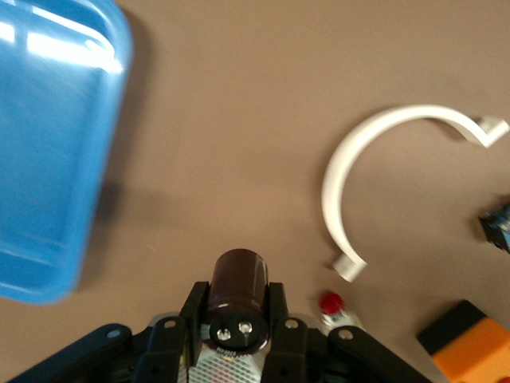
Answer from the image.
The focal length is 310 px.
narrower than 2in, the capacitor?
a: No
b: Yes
b
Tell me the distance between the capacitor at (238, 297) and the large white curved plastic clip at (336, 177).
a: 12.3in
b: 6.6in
b
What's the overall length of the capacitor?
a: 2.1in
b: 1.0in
a
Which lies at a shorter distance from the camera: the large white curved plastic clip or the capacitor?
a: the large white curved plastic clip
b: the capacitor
b
